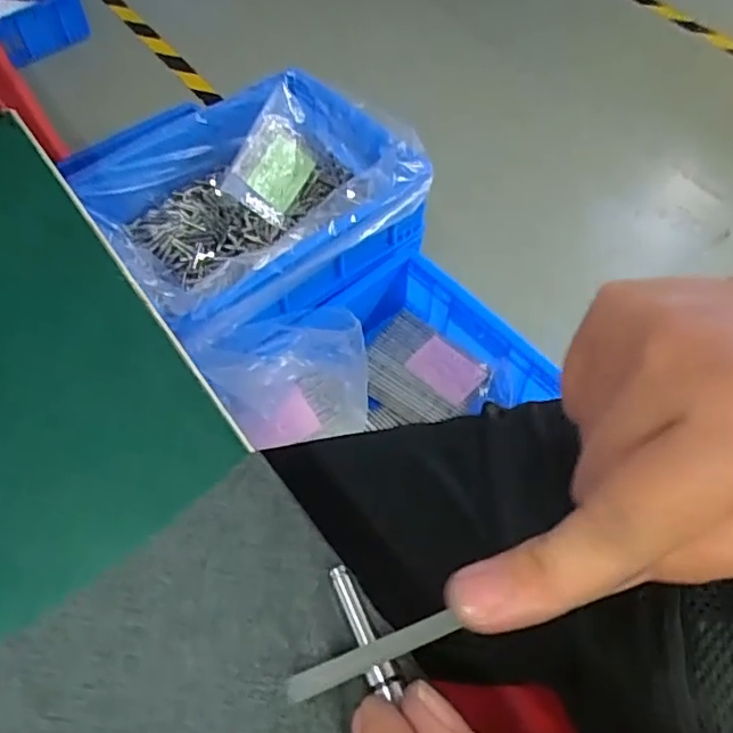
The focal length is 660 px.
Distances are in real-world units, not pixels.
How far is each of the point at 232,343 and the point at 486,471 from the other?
0.39m

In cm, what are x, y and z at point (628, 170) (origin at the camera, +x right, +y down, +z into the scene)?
(65.9, -49.3, 166.1)

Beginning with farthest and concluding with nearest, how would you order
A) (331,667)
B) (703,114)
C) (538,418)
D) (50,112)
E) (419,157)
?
(703,114)
(50,112)
(419,157)
(538,418)
(331,667)

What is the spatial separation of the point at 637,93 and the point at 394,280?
107.6cm

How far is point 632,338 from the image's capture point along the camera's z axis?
15.9cm

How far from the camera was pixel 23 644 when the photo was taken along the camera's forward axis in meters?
0.15

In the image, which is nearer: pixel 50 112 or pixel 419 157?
pixel 419 157

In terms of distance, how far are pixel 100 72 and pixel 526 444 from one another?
1.27m

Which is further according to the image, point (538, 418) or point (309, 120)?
point (309, 120)

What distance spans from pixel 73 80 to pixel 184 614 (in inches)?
54.62

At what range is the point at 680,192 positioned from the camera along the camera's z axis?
1231mm

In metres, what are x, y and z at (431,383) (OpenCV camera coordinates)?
(0.086, 0.022, 0.873)

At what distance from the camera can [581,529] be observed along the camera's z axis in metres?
0.15

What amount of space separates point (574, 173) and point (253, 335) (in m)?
1.38

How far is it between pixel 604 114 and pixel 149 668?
5.949ft

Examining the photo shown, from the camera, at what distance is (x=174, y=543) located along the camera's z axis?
6.39 inches

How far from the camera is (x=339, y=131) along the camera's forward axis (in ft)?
2.98

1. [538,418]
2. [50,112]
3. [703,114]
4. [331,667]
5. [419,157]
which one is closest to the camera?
[331,667]

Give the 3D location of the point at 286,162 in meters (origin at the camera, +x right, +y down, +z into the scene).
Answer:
(-0.105, -0.268, 0.867)

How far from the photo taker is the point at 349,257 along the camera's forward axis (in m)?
0.85

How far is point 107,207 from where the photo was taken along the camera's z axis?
0.83 m

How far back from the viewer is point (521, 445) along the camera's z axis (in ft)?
1.33

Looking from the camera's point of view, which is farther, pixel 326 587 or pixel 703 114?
pixel 703 114
